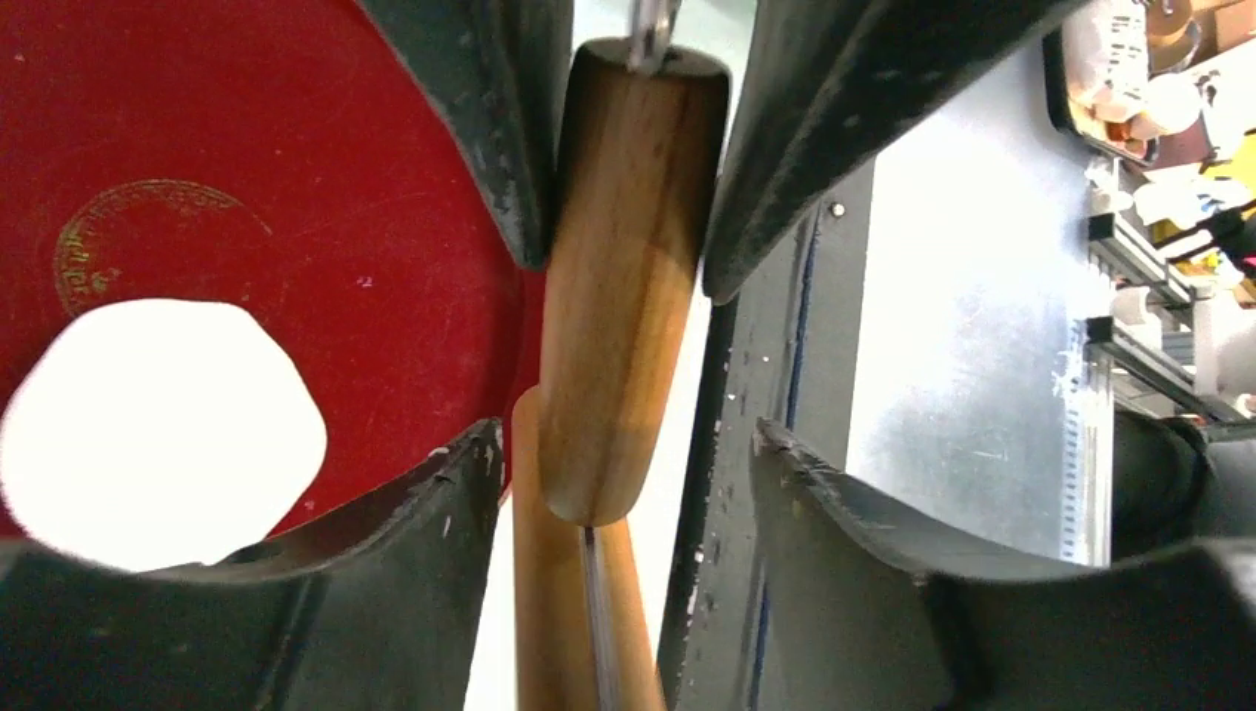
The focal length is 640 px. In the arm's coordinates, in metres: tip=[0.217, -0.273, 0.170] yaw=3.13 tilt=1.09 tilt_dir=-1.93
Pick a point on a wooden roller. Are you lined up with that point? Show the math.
Wooden roller: at (643, 122)
Spot straight below the gripper: (430, 435)
Error right in the picture ≈ -0.037 m (measured in the arm's xy plane; from this camera angle, the point appears right of the landing spot)
Error up in the picture ≈ 0.042 m
Picture right, in the arm's axes = (cos(yaw), sin(yaw)) = (cos(3.13), sin(3.13)) = (-1.000, 0.012)
Picture up, in the arm's axes = (-sin(yaw), cos(yaw)) = (-0.012, -1.000)
Move = error right × picture right + error up × picture up = -0.037 × (-1.000, 0.012) + 0.042 × (-0.012, -1.000) = (0.036, -0.042) m
Goal = tip + move = (0.217, -0.273) + (0.036, -0.042) = (0.253, -0.315) m
Distance to move = √(0.036² + (-0.042)²) = 0.055 m
Lined up (within 0.02 m)? 0.055 ≥ 0.02, so no
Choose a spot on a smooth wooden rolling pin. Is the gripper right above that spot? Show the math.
Smooth wooden rolling pin: at (556, 682)
Spot straight below the gripper: (430, 435)
Error right in the picture ≈ -0.029 m (measured in the arm's xy plane; from this camera angle, the point appears right of the landing spot)
Error up in the picture ≈ -0.042 m
Picture right, in the arm's axes = (cos(yaw), sin(yaw)) = (cos(3.13), sin(3.13)) = (-1.000, 0.012)
Picture up, in the arm's axes = (-sin(yaw), cos(yaw)) = (-0.012, -1.000)
Move = error right × picture right + error up × picture up = -0.029 × (-1.000, 0.012) + (-0.042) × (-0.012, -1.000) = (0.030, 0.042) m
Goal = tip + move = (0.217, -0.273) + (0.030, 0.042) = (0.247, -0.231) m
Distance to move = √(0.030² + 0.042²) = 0.052 m
Lined up (within 0.02 m)? 0.052 ≥ 0.02, so no
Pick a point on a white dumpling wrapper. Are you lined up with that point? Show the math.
White dumpling wrapper: at (163, 430)
Spot straight below the gripper: (430, 435)
Error right in the picture ≈ -0.097 m
Error up in the picture ≈ 0.003 m
Picture right, in the arm's axes = (cos(yaw), sin(yaw)) = (cos(3.13), sin(3.13)) = (-1.000, 0.012)
Picture up, in the arm's axes = (-sin(yaw), cos(yaw)) = (-0.012, -1.000)
Move = error right × picture right + error up × picture up = -0.097 × (-1.000, 0.012) + 0.003 × (-0.012, -1.000) = (0.097, -0.004) m
Goal = tip + move = (0.217, -0.273) + (0.097, -0.004) = (0.314, -0.277) m
Distance to move = √(0.097² + (-0.004)²) = 0.097 m
Lined up (within 0.02 m)? 0.097 ≥ 0.02, so no
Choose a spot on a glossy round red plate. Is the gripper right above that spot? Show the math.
Glossy round red plate: at (233, 163)
Spot straight below the gripper: (430, 435)
Error right in the picture ≈ -0.081 m
Error up in the picture ≈ 0.107 m
Picture right, in the arm's axes = (cos(yaw), sin(yaw)) = (cos(3.13), sin(3.13)) = (-1.000, 0.012)
Picture up, in the arm's axes = (-sin(yaw), cos(yaw)) = (-0.012, -1.000)
Move = error right × picture right + error up × picture up = -0.081 × (-1.000, 0.012) + 0.107 × (-0.012, -1.000) = (0.080, -0.108) m
Goal = tip + move = (0.217, -0.273) + (0.080, -0.108) = (0.297, -0.381) m
Distance to move = √(0.080² + (-0.108)²) = 0.134 m
Lined up (within 0.02 m)? 0.134 ≥ 0.02, so no
